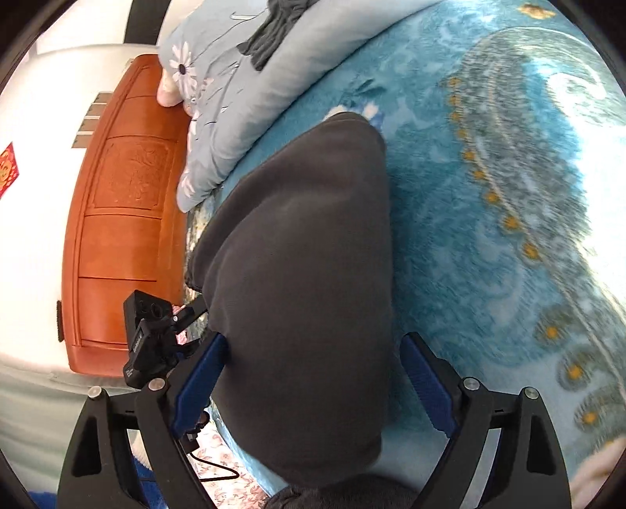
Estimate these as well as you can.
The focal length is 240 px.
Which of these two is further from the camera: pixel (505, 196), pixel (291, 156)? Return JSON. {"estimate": "pixel (291, 156)"}
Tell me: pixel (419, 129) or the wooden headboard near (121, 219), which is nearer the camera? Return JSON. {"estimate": "pixel (419, 129)"}
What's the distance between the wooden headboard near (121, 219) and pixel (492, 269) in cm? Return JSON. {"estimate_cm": 107.8}
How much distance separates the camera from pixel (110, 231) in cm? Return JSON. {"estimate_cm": 69.9}
